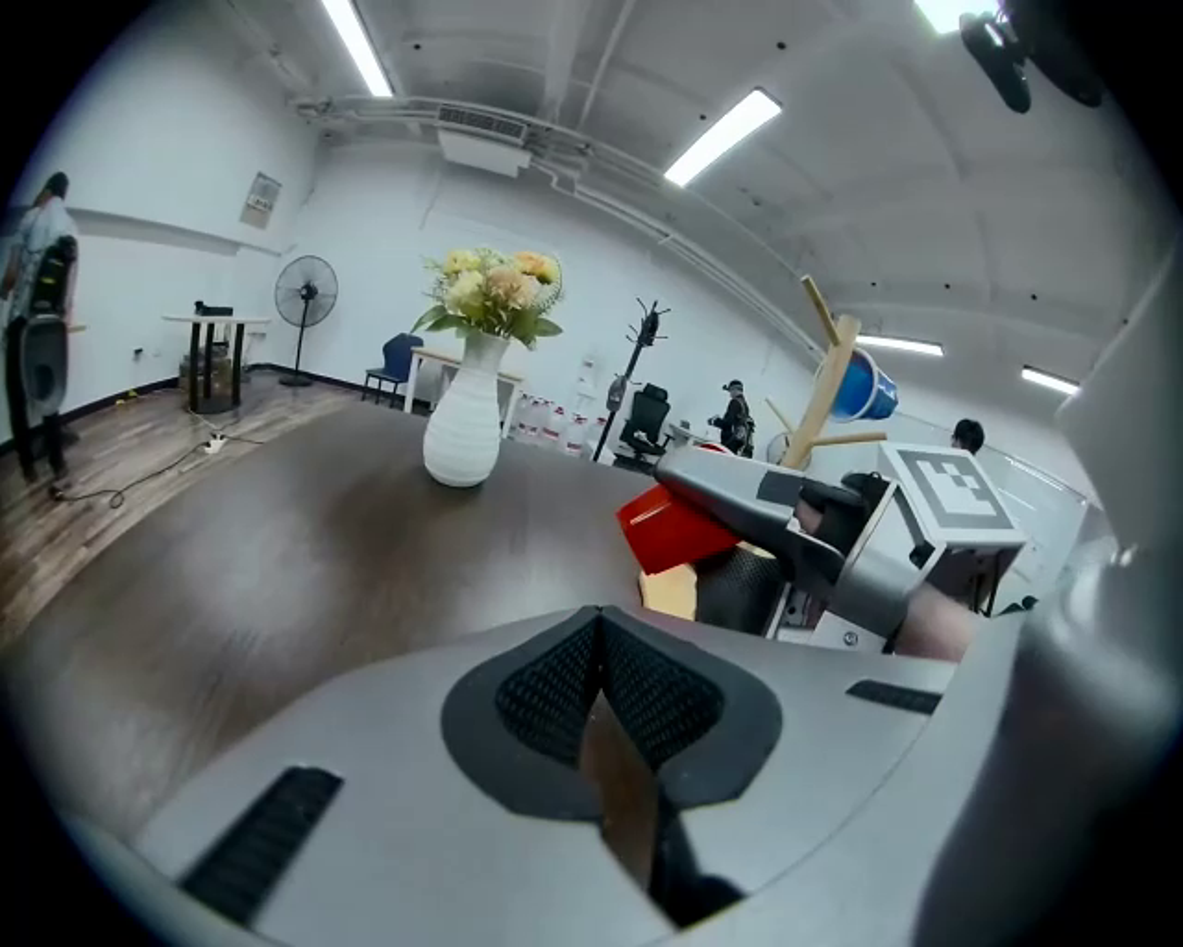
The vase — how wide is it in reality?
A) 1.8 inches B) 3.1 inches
B
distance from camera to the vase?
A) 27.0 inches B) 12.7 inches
B
